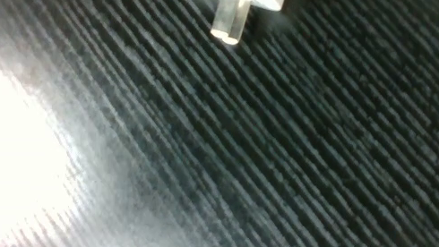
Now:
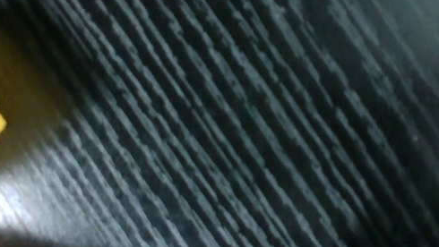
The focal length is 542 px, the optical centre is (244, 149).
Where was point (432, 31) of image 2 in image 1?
out of view
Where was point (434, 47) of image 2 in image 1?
out of view
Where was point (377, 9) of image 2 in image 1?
out of view
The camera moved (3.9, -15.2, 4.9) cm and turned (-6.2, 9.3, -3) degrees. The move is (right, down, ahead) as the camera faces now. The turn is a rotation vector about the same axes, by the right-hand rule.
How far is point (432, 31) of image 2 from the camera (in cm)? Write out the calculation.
Same point in image 1: out of view, so can't triangulate
Depth by eye ≈ 11.9 cm
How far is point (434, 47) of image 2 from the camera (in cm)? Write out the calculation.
Same point in image 1: out of view, so can't triangulate
Depth by eye ≈ 11.9 cm
